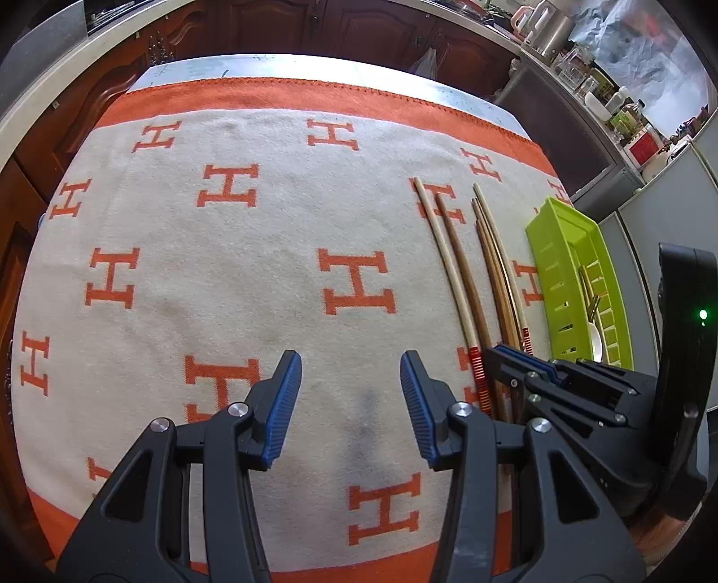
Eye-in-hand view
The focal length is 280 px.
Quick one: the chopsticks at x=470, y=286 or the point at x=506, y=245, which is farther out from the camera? Farther: the point at x=506, y=245
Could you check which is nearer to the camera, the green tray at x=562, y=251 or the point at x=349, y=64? That's the green tray at x=562, y=251.
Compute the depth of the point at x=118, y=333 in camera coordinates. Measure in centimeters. That's 12.5 centimeters.
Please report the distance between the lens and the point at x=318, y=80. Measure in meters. Depth: 0.269 meters.
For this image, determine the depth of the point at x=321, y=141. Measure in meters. It's roughly 0.224 meters from the lens.
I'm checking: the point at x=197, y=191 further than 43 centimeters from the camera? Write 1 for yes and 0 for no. 0
